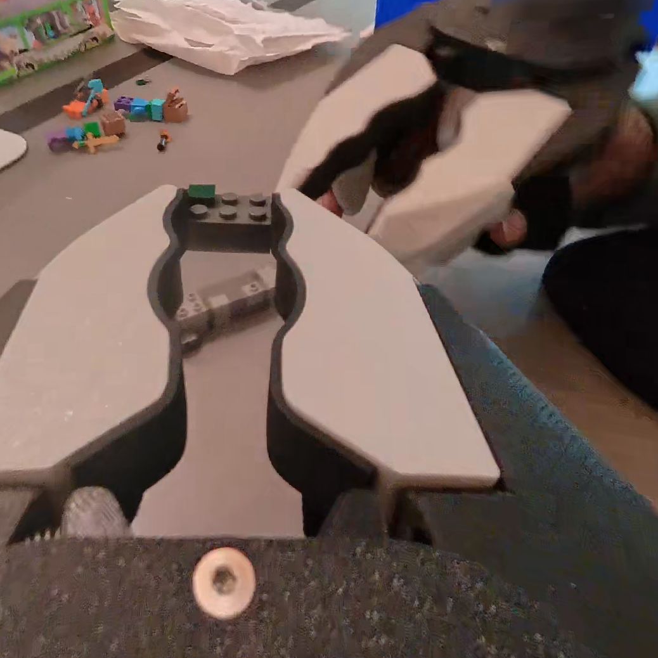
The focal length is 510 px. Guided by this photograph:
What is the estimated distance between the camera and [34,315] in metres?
0.078

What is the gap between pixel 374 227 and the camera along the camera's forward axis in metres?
0.164

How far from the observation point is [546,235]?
0.225 meters

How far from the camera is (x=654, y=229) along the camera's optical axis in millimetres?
330

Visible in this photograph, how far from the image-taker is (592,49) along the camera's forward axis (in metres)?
0.185

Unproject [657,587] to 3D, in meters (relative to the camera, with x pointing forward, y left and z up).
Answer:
(0.067, -0.032, -0.025)

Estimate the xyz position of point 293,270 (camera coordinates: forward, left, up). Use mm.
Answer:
(97, 7, 12)

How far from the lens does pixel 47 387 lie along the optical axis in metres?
0.069

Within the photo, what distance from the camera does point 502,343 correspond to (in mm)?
289

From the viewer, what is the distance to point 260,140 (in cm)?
40.3

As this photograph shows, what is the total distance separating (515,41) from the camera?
0.191m

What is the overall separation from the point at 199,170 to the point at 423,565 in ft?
1.161

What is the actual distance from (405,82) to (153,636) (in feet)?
0.630

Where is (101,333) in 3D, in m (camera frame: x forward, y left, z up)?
(0.078, 0.037, 0.000)
